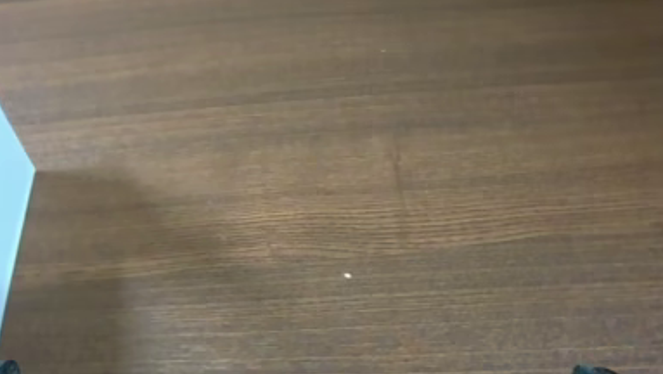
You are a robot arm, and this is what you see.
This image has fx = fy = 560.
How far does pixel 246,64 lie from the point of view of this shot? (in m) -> 0.450 metres
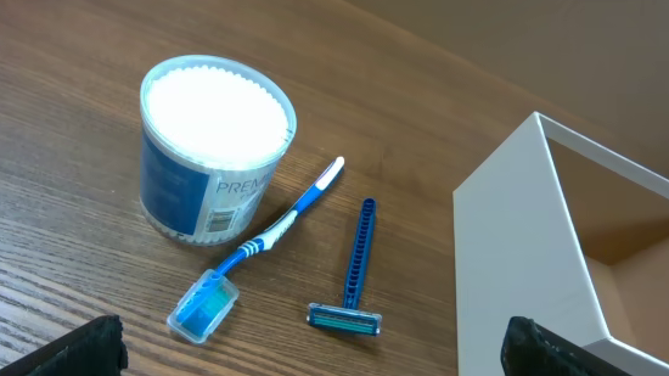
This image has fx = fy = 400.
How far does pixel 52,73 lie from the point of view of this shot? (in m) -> 0.275 metres
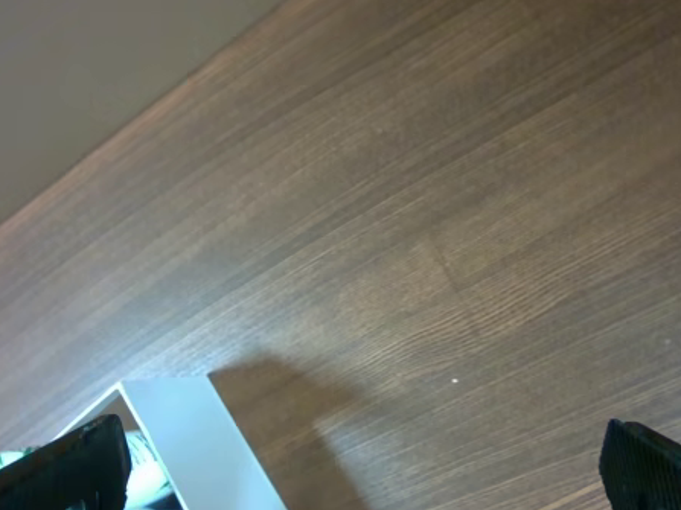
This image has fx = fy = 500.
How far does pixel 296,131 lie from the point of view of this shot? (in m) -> 0.473 metres
